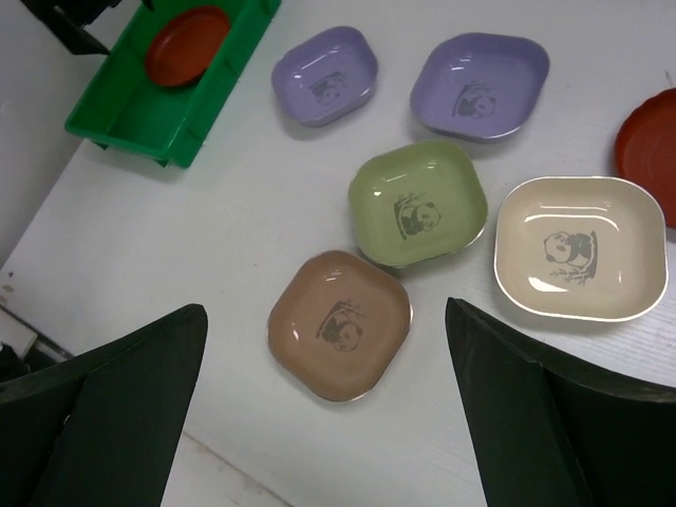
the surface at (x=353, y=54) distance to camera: 23 in
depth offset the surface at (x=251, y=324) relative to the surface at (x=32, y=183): -9 in
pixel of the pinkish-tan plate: (x=338, y=324)
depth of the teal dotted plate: Teal dotted plate not visible
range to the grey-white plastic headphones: Grey-white plastic headphones not found
